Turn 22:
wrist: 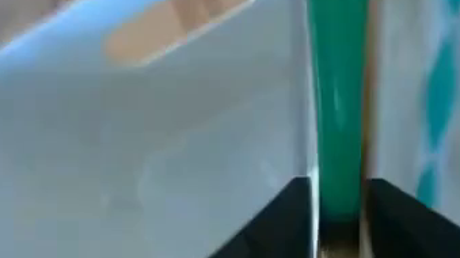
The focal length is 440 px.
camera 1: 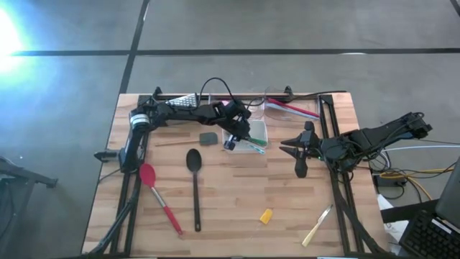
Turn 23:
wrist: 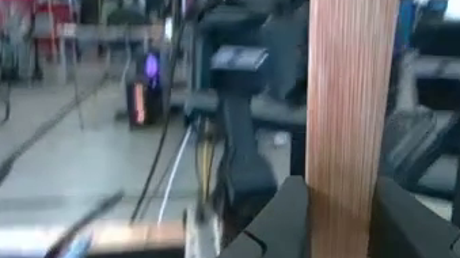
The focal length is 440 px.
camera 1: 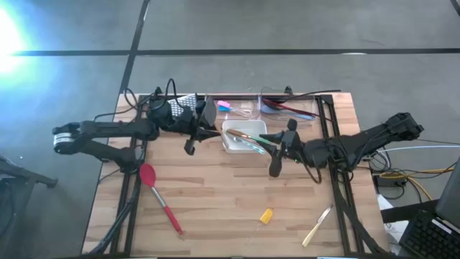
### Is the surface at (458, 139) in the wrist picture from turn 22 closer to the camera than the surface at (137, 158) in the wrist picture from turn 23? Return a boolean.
true

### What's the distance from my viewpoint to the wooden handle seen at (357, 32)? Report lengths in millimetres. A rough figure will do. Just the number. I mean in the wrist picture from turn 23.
80

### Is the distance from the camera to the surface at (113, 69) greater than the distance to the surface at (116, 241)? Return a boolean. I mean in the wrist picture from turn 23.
true

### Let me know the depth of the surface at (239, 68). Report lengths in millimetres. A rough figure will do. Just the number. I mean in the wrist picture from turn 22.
191

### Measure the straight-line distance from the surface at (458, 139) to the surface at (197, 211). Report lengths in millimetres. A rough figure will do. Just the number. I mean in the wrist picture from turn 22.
106

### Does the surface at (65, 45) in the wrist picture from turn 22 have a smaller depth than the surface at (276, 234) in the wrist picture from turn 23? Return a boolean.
false

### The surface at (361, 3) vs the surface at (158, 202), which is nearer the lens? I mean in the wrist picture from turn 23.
surface at (361, 3)

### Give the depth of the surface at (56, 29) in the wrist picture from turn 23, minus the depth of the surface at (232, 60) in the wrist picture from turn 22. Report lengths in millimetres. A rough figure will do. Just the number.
4815

